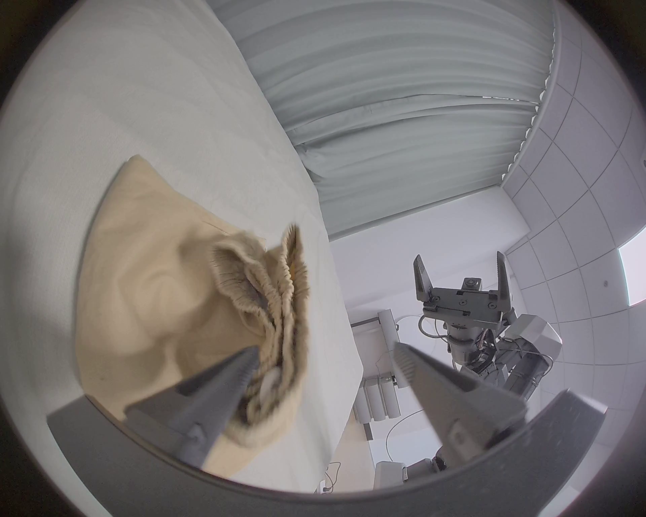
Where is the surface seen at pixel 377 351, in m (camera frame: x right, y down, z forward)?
(0.778, 1.330, 2.275)

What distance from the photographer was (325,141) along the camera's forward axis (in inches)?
43.48

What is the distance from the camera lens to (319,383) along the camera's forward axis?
33.6 cm

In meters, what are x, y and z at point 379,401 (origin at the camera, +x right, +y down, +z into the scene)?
(0.747, 1.880, 1.853)

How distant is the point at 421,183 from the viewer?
1.544 m

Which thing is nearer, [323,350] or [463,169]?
[323,350]

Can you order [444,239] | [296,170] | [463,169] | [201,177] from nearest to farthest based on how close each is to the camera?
[201,177], [296,170], [463,169], [444,239]

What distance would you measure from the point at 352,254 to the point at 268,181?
1710mm

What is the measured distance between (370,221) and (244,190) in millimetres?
1864

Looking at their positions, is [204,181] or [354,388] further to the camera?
[354,388]

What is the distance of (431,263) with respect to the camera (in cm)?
178.6

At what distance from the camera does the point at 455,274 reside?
2.140 meters

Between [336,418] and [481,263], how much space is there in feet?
9.612

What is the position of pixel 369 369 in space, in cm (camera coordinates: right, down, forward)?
(68.0, 160.6, 224.0)

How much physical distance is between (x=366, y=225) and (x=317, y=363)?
6.113ft

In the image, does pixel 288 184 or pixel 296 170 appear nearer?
pixel 288 184

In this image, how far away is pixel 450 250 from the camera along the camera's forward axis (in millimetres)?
1742

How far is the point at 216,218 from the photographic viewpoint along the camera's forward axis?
0.653 feet

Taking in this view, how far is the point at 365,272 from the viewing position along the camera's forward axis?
6.488ft

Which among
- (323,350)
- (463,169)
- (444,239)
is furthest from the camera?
(444,239)

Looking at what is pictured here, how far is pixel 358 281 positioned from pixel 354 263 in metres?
0.218

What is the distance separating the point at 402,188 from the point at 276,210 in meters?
1.579

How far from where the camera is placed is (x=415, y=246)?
1.875 meters
